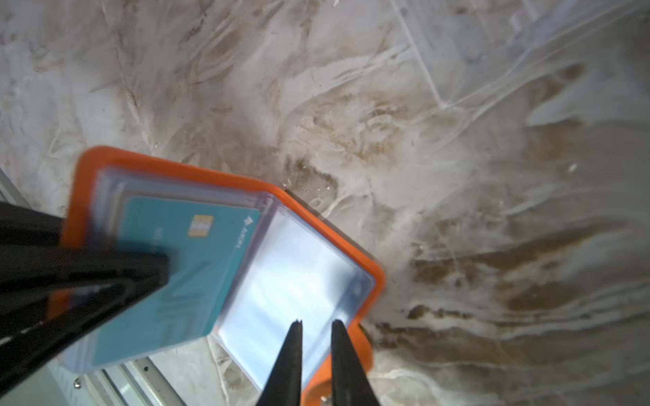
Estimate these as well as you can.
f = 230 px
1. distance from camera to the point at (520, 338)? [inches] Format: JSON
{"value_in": 3.6}
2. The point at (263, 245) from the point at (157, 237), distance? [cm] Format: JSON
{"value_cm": 5.1}
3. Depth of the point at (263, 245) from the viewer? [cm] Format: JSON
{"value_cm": 13.0}
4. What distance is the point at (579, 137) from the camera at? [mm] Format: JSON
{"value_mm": 82}
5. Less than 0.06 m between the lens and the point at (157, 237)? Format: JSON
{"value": false}
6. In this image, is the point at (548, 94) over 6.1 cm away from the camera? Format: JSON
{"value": true}
